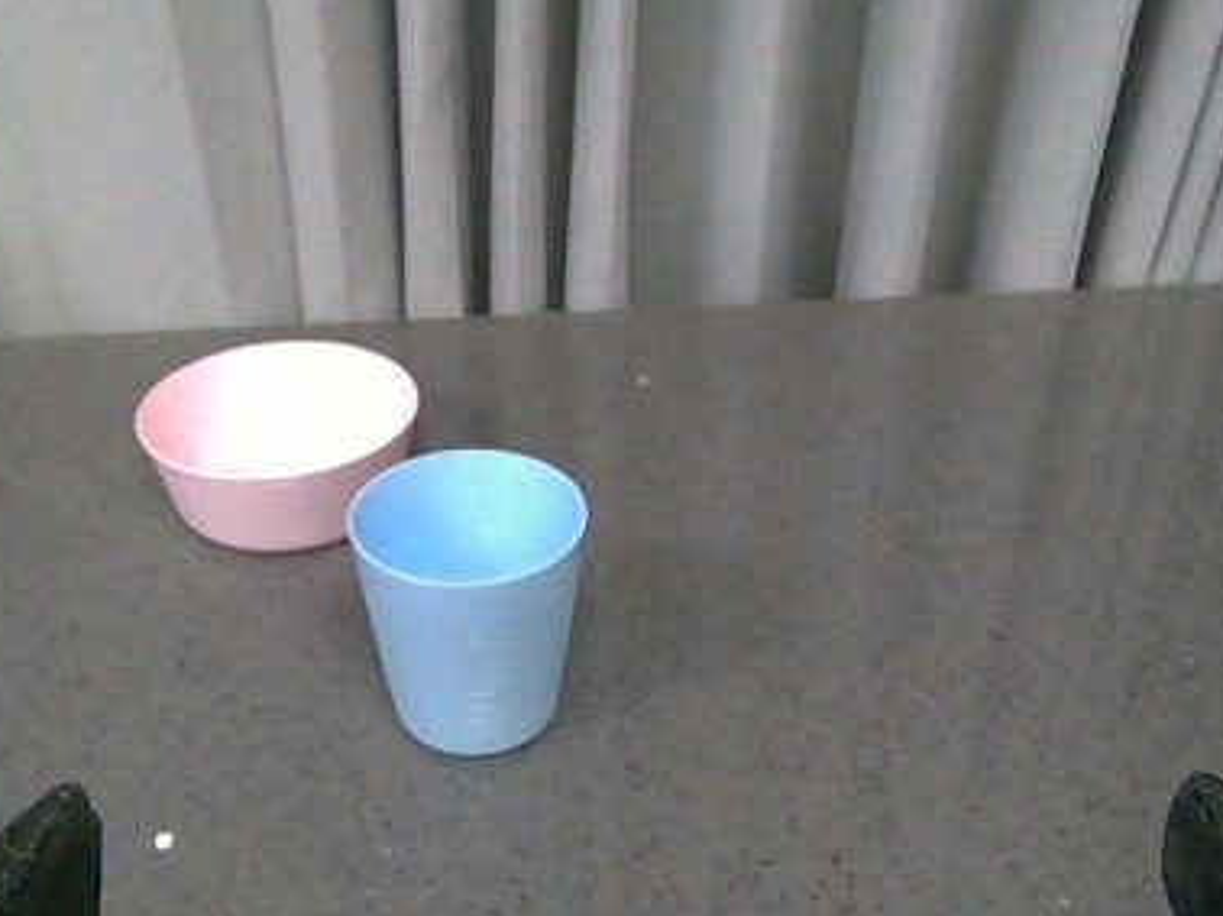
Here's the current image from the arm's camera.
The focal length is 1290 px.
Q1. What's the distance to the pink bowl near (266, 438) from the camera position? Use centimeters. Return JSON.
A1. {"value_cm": 59.6}

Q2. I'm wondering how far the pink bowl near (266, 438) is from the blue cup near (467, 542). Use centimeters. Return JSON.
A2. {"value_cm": 18.1}

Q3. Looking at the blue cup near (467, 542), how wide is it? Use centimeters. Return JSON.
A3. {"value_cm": 6.5}

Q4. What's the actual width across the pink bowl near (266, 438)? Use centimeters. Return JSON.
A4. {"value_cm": 11.4}

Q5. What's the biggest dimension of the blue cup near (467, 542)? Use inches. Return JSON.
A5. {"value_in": 4.0}

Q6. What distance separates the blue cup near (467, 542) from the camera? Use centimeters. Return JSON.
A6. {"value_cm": 45.1}

